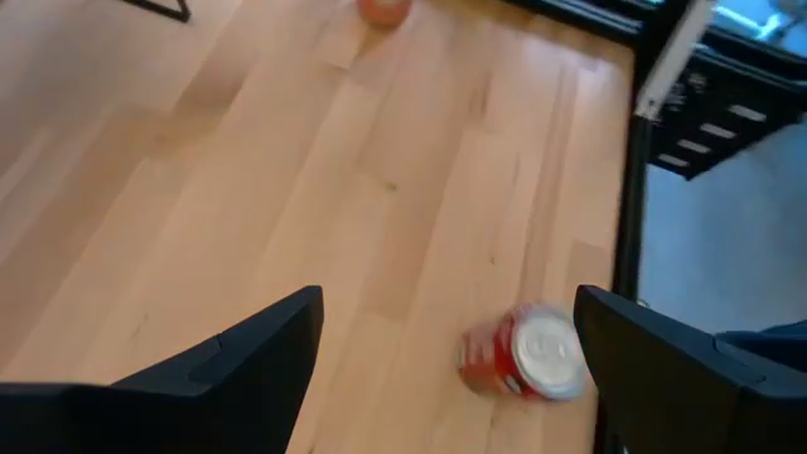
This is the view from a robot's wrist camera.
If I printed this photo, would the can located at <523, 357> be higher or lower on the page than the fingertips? Lower.
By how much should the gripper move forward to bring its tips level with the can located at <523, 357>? 111 millimeters.
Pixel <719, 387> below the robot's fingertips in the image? Yes.
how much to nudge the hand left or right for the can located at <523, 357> 61 millimeters to the right.
